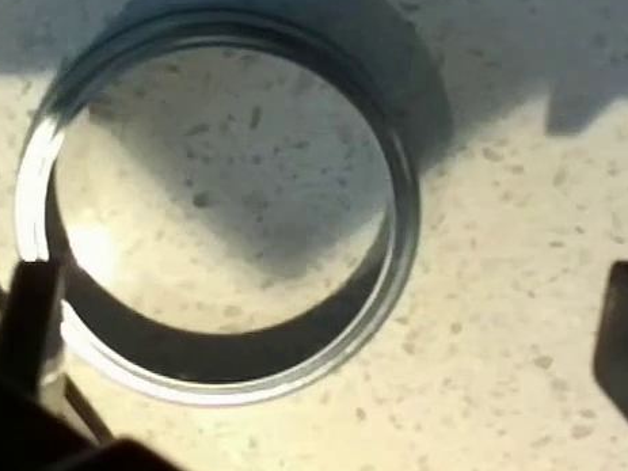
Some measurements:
Input: Depth to the spot at pixel 303,407, please.
Output: Depth: 24.1 cm.
Input: Depth to the spot at pixel 177,387, please.
Output: Depth: 22.7 cm.
Input: Depth to the spot at pixel 155,359, please.
Output: Depth: 22.8 cm.
Input: Depth to the spot at pixel 8,87, please.
Output: Depth: 21.0 cm.
Input: Depth to the spot at pixel 600,231, please.
Output: Depth: 23.9 cm.
Input: Depth to the spot at pixel 223,247, please.
Output: Depth: 22.7 cm.
Input: From this vantage point, how far off is the spot at pixel 619,426?
Output: I'd estimate 25.4 cm.
